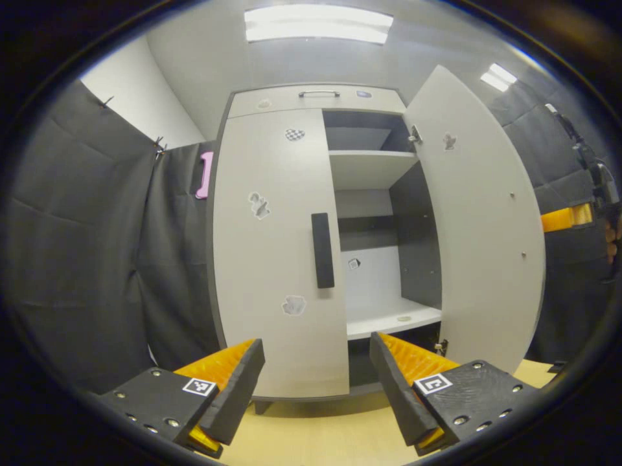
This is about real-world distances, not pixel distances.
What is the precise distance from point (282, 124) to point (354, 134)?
256mm

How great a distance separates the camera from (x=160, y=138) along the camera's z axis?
1066 millimetres

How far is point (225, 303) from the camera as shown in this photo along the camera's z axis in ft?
1.227

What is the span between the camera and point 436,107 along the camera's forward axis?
0.316m

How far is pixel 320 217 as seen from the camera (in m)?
0.385

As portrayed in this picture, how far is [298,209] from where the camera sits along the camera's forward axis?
0.414 meters

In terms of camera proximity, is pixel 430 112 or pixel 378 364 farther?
pixel 430 112

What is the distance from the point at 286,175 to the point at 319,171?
7.2 centimetres

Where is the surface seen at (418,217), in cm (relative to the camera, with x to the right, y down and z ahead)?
(29.8, -4.9, 52.0)

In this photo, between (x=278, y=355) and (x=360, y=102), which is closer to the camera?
(x=278, y=355)

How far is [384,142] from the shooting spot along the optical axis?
2.049ft

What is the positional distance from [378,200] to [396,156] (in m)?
0.251

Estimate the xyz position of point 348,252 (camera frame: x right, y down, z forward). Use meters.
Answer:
(0.127, 0.073, 0.683)

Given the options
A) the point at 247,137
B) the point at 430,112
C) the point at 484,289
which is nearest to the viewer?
the point at 484,289

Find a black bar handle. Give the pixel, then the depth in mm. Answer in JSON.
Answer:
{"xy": [322, 250], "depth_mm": 374}

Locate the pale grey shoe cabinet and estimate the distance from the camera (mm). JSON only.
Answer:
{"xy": [315, 101], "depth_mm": 483}

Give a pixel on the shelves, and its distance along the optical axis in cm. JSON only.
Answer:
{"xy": [370, 168], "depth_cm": 54.1}

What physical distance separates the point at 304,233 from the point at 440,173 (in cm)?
33.7

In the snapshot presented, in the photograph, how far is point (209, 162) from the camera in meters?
1.080

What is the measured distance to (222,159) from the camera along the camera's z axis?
1.446 ft
